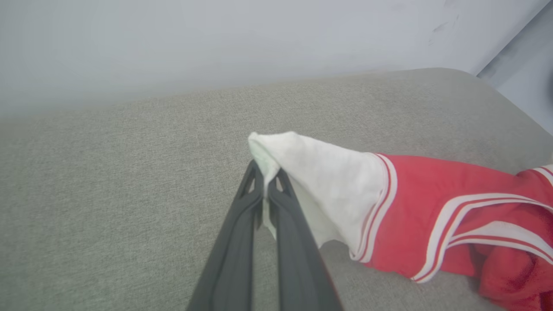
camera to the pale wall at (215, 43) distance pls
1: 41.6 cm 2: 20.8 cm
1
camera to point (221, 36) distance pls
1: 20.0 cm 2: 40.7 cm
2
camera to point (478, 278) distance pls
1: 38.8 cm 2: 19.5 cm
2
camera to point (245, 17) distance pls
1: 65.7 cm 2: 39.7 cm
2
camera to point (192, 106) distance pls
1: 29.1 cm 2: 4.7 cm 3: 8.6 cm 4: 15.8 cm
1
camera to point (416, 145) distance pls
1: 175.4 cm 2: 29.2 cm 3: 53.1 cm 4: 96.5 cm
2
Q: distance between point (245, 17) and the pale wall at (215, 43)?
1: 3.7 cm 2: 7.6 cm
2
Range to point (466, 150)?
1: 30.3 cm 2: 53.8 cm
1
